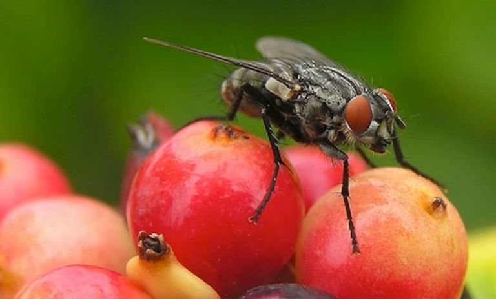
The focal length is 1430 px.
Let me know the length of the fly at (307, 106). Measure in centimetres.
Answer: around 1.2 cm
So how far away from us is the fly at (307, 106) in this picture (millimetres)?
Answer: around 54 mm
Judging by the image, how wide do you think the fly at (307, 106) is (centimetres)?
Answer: around 0.7 cm
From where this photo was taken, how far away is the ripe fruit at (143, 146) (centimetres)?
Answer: around 5.8 cm
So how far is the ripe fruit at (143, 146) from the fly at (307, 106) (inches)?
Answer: around 0.3 in
